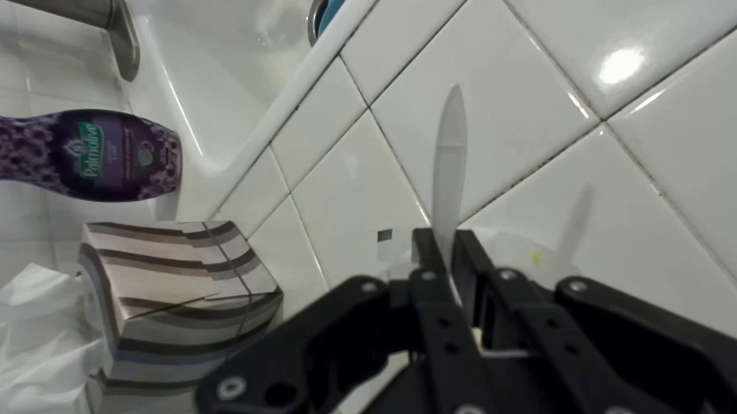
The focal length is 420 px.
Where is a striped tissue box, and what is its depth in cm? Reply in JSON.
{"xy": [184, 299], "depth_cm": 32.2}
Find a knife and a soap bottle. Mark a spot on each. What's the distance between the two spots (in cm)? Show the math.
Knife: pixel (451, 155), depth ≈ 16.3 cm
Soap bottle: pixel (115, 155), depth ≈ 46.5 cm
Difference in the image plane ≈ 31.4 cm
Depth difference = 46.5 - 16.3 = 30.2 cm
Straight-line distance = sqrt(difference in the image plane^2 + depth difference^2) = sqrt(31.4^2 + 30.2^2) = 43.6 cm
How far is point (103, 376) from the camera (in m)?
0.309
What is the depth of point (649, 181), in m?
0.198
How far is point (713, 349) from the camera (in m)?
0.095
